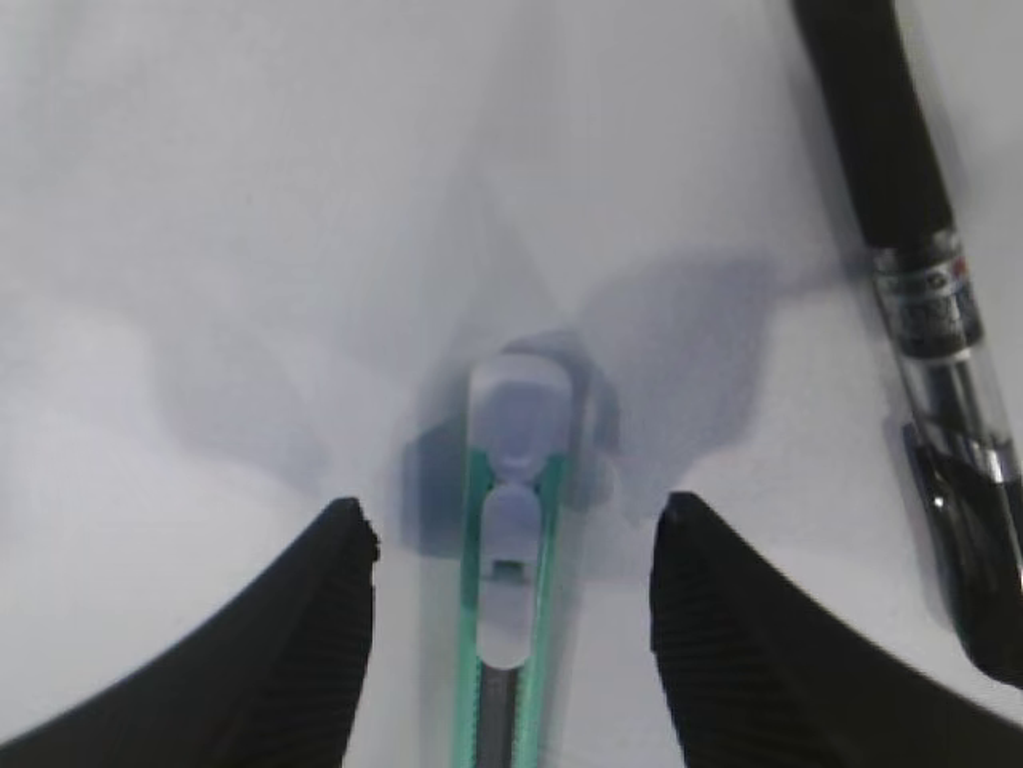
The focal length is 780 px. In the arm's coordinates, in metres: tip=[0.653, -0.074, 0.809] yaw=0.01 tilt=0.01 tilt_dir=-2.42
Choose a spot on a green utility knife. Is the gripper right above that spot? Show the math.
Green utility knife: at (509, 639)
Where the gripper would land: (506, 519)
Gap right in the picture: about 0.000 m
Gap up in the picture: about -0.021 m
Picture right, in the arm's axes = (cos(yaw), sin(yaw)) = (cos(0.01), sin(0.01)) = (1.000, 0.010)
Picture up, in the arm's axes = (-sin(yaw), cos(yaw)) = (-0.010, 1.000)
Move = gap right * picture right + gap up * picture up = 0.000 * (1.000, 0.010) + (-0.021) * (-0.010, 1.000) = (0.000, -0.021) m
New position = tip + move = (0.653, -0.074) + (0.000, -0.021) = (0.653, -0.095) m
Length of the move = sqrt(0.000^2 + (-0.021)^2) = 0.021 m
Lined up (within 0.02 m)? 0.021 >= 0.02, so no
